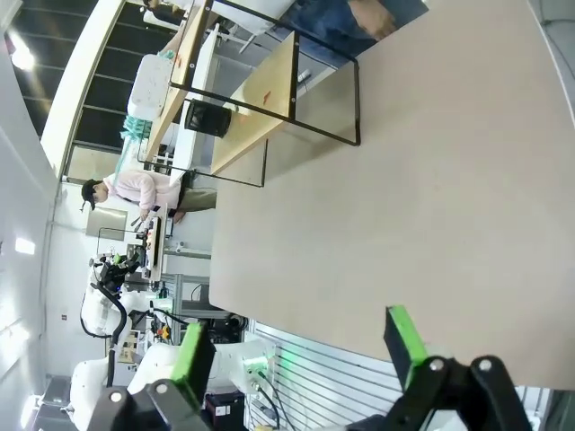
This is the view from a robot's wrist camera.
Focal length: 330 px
distance from camera to the spot at (443, 312)	40 cm
distance from camera to the spot at (473, 97)	39 cm
distance from camera to the spot at (555, 265)	27 cm
